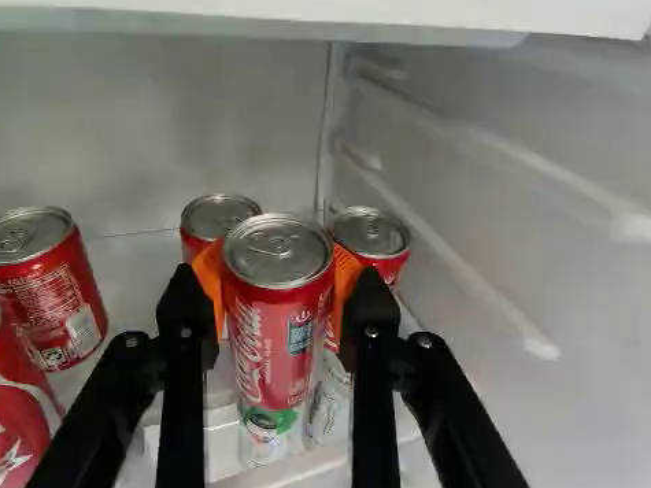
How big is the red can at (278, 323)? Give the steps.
Real size ≈ 11.6 cm
Edge pixels: (278, 214), (278, 409)
Size in pixels = 409 − 214 = 195 px
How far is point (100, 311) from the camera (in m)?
0.238
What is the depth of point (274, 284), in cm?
14.5
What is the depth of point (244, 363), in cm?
17.5
